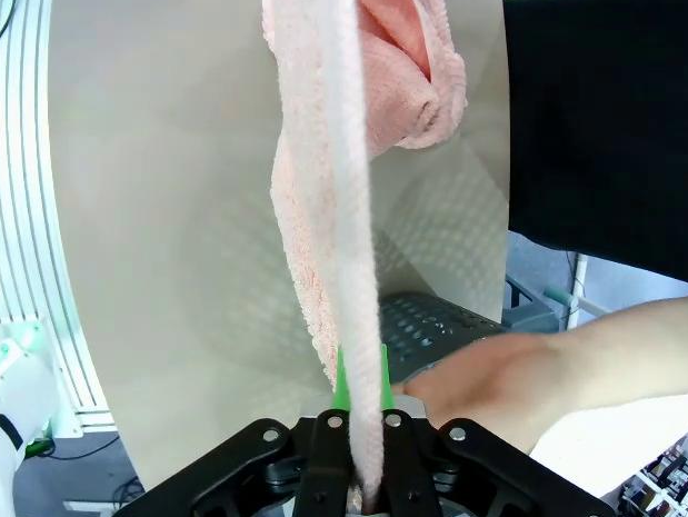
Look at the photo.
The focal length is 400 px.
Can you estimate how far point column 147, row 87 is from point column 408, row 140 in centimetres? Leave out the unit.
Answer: 30.3
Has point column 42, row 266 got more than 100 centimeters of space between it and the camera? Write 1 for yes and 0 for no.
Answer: 0
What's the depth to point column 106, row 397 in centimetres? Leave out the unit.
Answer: 46.0
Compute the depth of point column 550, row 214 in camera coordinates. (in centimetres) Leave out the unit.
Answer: 47.7
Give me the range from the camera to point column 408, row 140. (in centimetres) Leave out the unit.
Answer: 43.6
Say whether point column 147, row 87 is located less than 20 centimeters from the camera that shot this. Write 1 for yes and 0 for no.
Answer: 0
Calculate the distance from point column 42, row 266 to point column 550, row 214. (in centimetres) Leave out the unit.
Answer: 75.9
